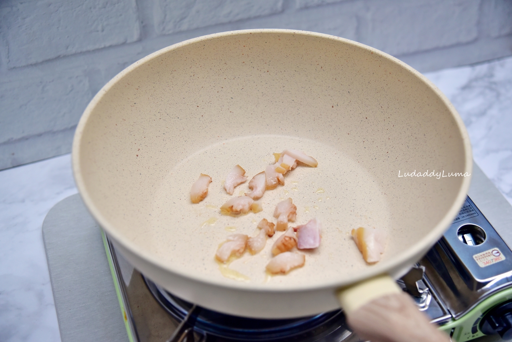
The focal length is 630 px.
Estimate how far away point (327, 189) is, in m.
0.547
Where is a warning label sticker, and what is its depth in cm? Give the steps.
Location: (489, 257)
Edges: (475, 260), (503, 254)
Size in the image = sqrt((503 - 475)^2 + (260 - 254)^2) = 29 px
Real size: about 2.2 cm
Distance = focal length * real size / size in the image = 630 * 2.2 / 29 = 47.8 cm
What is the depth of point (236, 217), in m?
0.524
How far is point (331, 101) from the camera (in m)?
0.576
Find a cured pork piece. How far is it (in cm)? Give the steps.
Location: (240, 206)
Edges: (221, 208), (259, 204)
Size in the image = sqrt((259 - 221)^2 + (208 - 204)^2) = 38 px
Real size: about 3.2 cm
Distance = focal length * real size / size in the image = 630 * 3.2 / 38 = 53.1 cm
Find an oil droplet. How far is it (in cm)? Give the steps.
Location: (232, 273)
Edges: (219, 266), (248, 281)
Size in the image = sqrt((248 - 219)^2 + (281 - 266)^2) = 33 px
Real size: about 2.5 cm
Distance = focal length * real size / size in the image = 630 * 2.5 / 33 = 47.7 cm
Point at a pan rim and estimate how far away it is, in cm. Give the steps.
Location: (265, 287)
Edges: (71, 157), (462, 201)
Size in the image = sqrt((462 - 71)^2 + (201 - 157)^2) = 393 px
Real size: about 24.4 cm
Distance = focal length * real size / size in the image = 630 * 24.4 / 393 = 39.1 cm
